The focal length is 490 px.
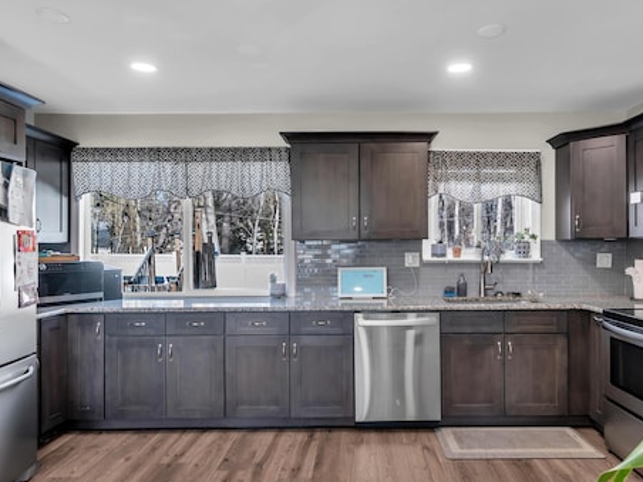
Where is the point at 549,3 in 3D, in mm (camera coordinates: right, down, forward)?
(1096, -1142, 2426)

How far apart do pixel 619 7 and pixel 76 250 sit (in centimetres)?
415

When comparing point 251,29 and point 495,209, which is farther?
point 495,209

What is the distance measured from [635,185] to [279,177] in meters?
2.71

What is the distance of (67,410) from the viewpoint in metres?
3.51

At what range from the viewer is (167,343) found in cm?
353

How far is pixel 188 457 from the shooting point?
3103 millimetres

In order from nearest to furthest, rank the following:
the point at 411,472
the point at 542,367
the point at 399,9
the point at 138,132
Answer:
the point at 399,9, the point at 411,472, the point at 542,367, the point at 138,132

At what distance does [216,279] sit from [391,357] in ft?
5.57

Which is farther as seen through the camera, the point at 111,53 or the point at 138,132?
the point at 138,132

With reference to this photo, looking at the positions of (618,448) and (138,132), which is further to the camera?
(138,132)

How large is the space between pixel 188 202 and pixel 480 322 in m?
2.60

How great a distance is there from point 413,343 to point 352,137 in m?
1.65

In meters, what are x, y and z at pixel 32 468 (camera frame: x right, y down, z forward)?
(-1.67, 1.31, 2.79)

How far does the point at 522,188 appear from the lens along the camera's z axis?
4.25 m

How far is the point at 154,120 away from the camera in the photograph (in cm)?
425

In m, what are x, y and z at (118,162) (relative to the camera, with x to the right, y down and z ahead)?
(-1.73, -0.67, 4.20)

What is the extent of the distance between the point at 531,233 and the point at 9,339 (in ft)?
12.7

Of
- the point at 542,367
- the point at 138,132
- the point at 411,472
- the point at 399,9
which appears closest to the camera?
the point at 399,9

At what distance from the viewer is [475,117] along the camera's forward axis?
429 cm

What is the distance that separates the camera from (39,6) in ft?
7.83

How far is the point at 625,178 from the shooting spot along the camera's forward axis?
376cm

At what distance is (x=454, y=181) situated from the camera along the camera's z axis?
4.25 meters
